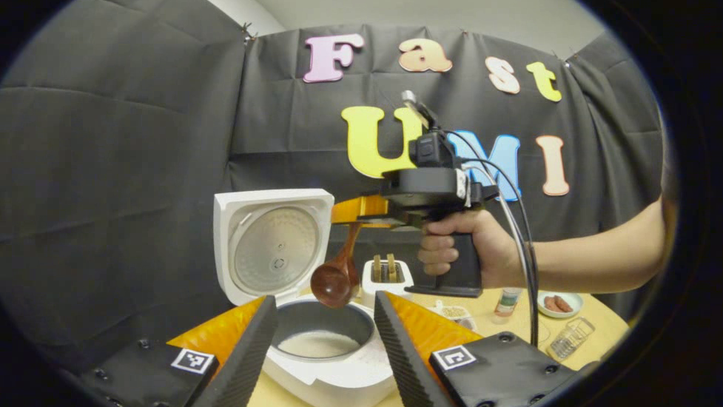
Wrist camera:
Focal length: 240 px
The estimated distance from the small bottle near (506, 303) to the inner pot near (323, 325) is 53.7 centimeters.
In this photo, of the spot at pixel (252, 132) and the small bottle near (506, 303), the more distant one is the spot at pixel (252, 132).
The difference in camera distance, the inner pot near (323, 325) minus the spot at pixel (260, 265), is 10.6 centimeters.
